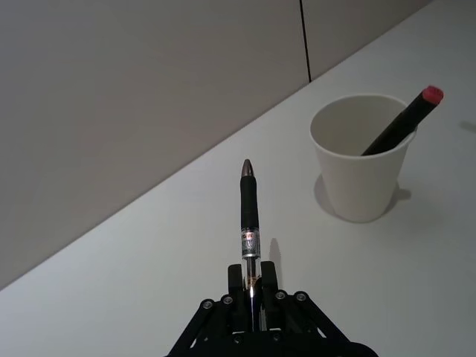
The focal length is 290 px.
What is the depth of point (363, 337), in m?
0.233
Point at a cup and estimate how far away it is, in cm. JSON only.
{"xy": [359, 182], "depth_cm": 25.0}
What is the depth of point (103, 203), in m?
0.422
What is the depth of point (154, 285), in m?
0.302
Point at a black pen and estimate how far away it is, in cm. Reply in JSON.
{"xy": [250, 224], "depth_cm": 18.1}
